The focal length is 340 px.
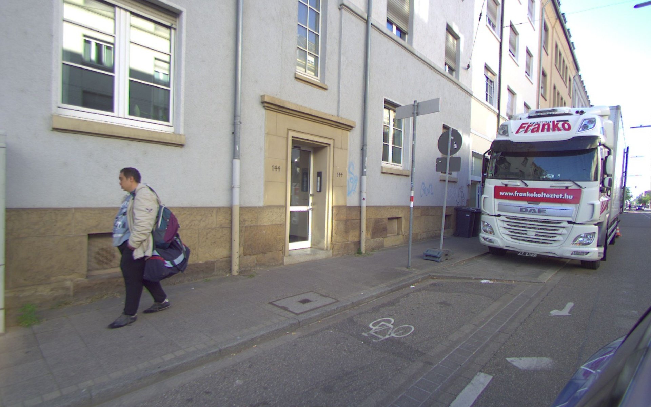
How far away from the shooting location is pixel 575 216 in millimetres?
7187

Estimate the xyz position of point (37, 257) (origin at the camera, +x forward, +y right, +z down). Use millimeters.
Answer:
(3742, -3153, 625)

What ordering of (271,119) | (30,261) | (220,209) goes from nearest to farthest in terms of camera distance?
1. (30,261)
2. (220,209)
3. (271,119)

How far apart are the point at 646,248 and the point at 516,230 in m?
6.95

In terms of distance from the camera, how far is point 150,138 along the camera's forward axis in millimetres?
4559

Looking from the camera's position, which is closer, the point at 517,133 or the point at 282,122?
the point at 282,122

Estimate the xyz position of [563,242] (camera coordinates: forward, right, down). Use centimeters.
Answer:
(732, 528, 90)

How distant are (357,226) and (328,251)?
117 cm

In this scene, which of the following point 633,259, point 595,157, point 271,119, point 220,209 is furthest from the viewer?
point 633,259

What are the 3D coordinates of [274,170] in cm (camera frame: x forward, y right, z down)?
(618, -86, -52)

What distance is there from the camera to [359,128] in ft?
26.4

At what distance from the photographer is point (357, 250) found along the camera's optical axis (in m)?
8.06

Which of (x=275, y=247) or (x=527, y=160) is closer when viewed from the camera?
(x=275, y=247)

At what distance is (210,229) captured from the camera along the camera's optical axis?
524cm

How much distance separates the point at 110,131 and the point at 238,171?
184 cm

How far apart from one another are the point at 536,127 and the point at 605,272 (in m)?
3.35

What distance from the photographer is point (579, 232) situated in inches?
281

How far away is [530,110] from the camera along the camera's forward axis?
838 cm

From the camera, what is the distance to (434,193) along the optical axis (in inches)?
443

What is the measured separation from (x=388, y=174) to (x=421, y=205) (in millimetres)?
2060

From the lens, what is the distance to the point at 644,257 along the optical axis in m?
9.30

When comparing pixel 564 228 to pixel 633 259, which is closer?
pixel 564 228

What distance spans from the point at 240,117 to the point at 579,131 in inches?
282
